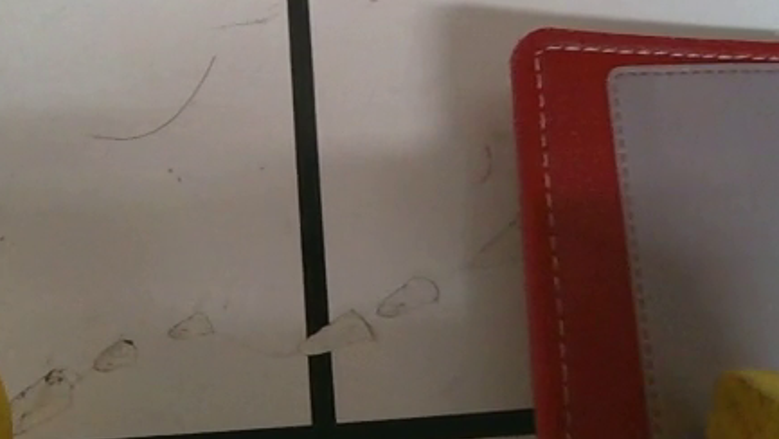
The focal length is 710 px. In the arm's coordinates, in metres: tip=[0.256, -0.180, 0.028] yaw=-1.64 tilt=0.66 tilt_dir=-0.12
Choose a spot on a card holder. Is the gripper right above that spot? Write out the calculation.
Card holder: at (576, 303)
Going straight down, the gripper lands at: (352, 382)
Error right in the image ~ 0.033 m
Error up in the image ~ 0.012 m
Image right, in the arm's axes = (cos(yaw), sin(yaw)) = (cos(-1.64), sin(-1.64)) = (-0.069, -0.998)
Image up, in the arm's axes = (-sin(yaw), cos(yaw)) = (0.998, -0.069)
Move = error right * image right + error up * image up = 0.033 * (-0.069, -0.998) + 0.012 * (0.998, -0.069) = (0.010, -0.034) m
New position = tip + move = (0.256, -0.180) + (0.010, -0.034) = (0.266, -0.214) m
Distance to move = sqrt(0.010**2 + (-0.034)**2) = 0.035 m
Lined up (within 0.02 m)? 0.035 >= 0.02, so no
